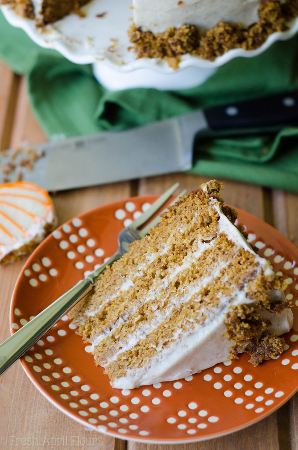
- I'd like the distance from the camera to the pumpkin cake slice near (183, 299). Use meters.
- 0.412 m.
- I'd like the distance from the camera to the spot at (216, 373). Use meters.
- 0.414 m.
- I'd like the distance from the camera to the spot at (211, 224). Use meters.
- 0.416 m.
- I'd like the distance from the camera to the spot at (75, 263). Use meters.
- 0.475 m.
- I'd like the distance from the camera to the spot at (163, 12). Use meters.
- 0.469 m.
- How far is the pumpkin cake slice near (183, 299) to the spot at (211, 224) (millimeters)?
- 46 mm.
